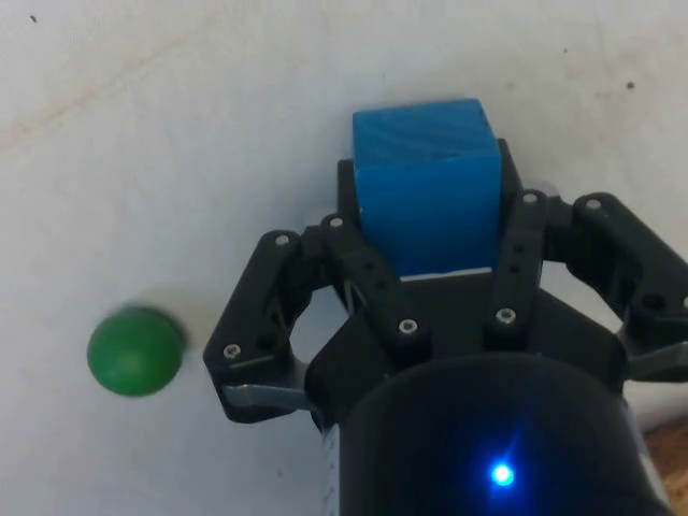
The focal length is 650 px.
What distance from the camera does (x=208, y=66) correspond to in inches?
10.21

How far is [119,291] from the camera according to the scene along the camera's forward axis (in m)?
0.326

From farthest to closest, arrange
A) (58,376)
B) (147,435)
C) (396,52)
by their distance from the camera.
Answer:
(147,435) > (58,376) > (396,52)

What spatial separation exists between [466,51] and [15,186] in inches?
7.95

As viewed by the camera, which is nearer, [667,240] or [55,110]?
[55,110]

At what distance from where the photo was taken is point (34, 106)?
0.270 metres

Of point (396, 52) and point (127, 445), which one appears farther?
point (127, 445)

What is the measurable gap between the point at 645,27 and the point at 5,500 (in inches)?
17.63

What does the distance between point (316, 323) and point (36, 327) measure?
14.4 cm

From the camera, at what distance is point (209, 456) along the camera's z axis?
399 mm

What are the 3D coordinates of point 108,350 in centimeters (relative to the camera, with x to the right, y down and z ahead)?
(-10.9, 3.7, 30.2)

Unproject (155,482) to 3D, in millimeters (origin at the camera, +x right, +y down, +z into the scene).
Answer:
(-120, 134, 414)

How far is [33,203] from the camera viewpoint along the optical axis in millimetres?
297

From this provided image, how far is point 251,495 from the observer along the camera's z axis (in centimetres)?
42.1

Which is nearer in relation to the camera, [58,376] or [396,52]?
[396,52]

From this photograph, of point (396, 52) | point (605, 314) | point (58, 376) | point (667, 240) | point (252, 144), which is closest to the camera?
point (396, 52)

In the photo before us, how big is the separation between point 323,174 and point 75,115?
0.105 m

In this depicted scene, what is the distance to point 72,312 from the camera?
1.094ft

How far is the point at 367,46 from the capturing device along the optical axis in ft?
0.833

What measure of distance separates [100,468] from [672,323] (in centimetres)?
36.2

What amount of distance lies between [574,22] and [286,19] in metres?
0.108

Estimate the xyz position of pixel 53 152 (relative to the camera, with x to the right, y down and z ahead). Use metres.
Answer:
(-0.125, -0.050, 0.282)

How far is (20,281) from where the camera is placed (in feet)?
1.058
